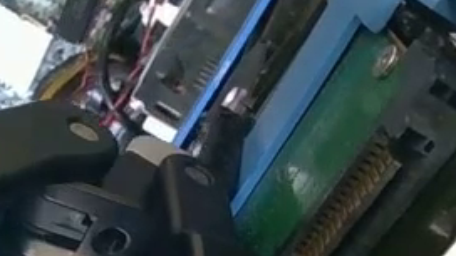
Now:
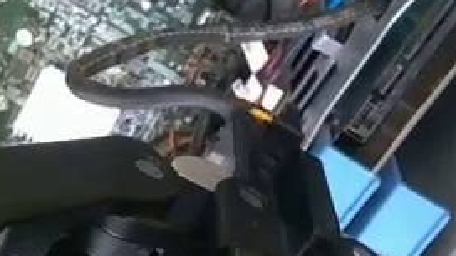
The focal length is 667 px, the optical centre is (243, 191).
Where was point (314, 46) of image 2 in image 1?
out of view
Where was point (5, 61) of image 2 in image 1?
out of view
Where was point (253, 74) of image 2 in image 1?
out of view
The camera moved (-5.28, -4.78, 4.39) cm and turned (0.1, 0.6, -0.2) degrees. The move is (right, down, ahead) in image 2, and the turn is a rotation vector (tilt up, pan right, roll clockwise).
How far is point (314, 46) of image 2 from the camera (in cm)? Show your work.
Same point in image 1: out of view, so can't triangulate
Estimated depth ≈ 25.6 cm
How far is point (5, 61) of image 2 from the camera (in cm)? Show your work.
Same point in image 1: out of view, so can't triangulate
Estimated depth ≈ 34.7 cm
